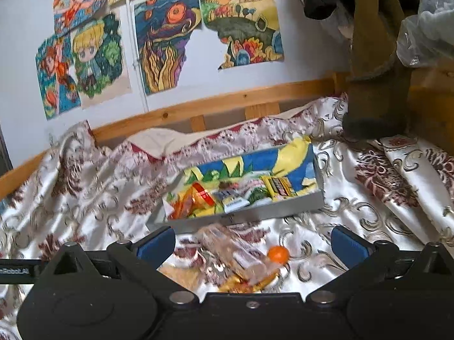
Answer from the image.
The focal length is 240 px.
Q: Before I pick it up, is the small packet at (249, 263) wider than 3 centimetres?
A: Yes
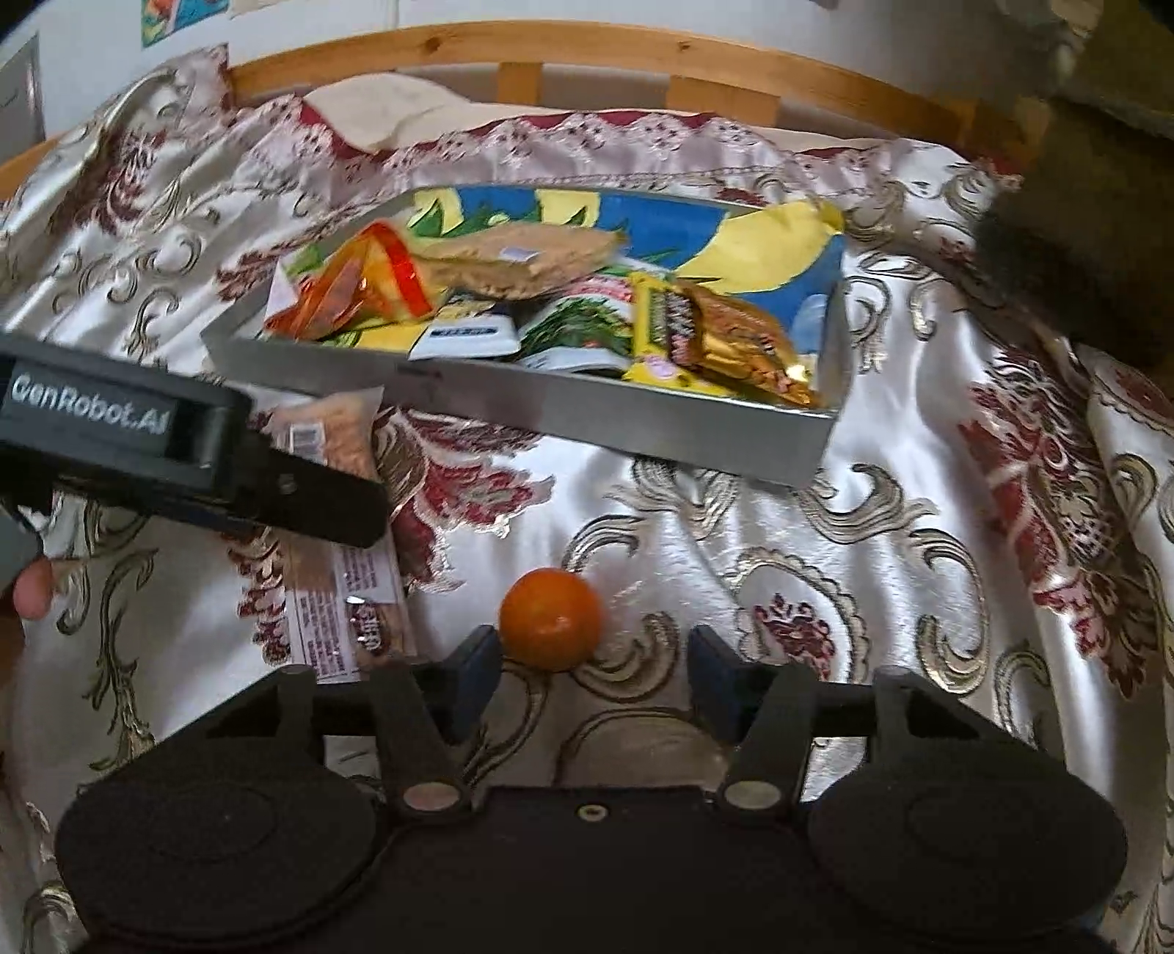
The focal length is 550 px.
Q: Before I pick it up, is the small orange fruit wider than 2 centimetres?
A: Yes
